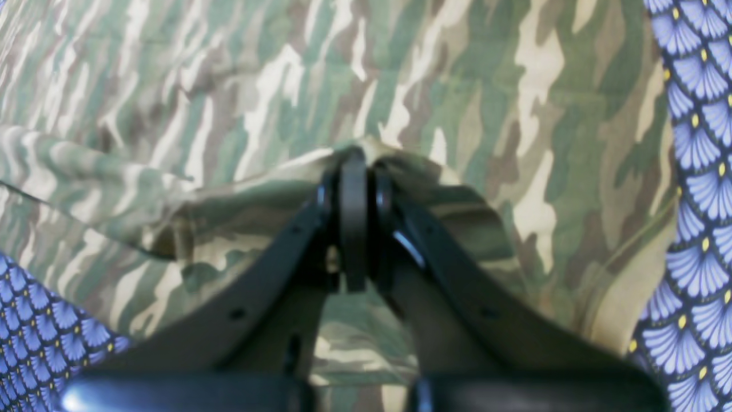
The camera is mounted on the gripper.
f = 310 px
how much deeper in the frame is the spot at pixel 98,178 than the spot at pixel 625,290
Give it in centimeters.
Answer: 7.8 centimetres
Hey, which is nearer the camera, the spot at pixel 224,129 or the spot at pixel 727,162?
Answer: the spot at pixel 727,162
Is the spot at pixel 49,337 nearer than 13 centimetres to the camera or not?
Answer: no
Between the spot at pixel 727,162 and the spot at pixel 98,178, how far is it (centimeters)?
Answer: 38.2 centimetres
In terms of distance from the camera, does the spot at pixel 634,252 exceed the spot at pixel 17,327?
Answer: no
